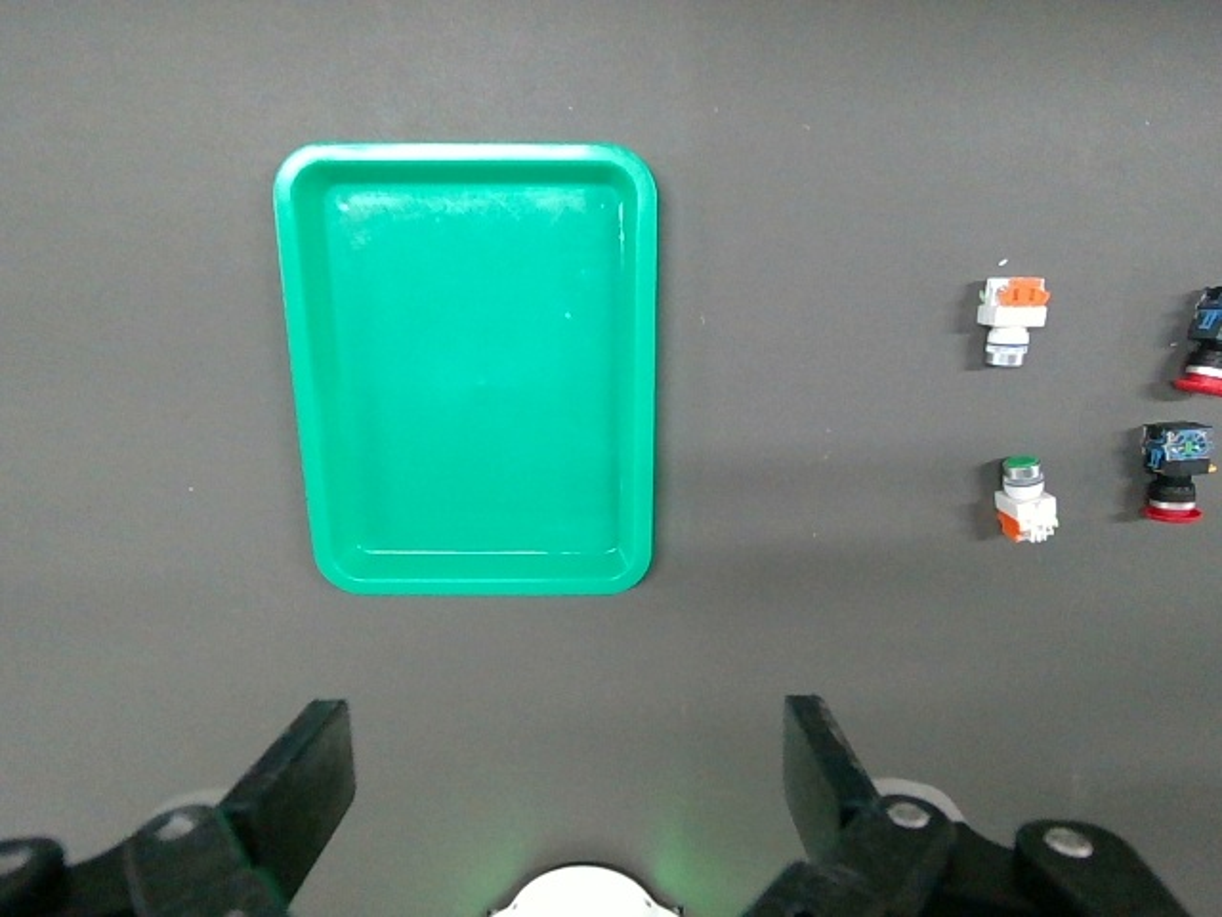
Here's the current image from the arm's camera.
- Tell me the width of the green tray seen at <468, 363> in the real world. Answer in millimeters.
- Approx. 265 mm
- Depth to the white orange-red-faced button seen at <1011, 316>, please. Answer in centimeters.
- Approx. 53.1 cm
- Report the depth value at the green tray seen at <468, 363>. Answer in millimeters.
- Approx. 563 mm
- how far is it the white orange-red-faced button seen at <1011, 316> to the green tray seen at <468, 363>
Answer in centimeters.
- Approx. 40.0 cm
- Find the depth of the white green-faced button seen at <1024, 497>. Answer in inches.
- Approx. 22.2 in
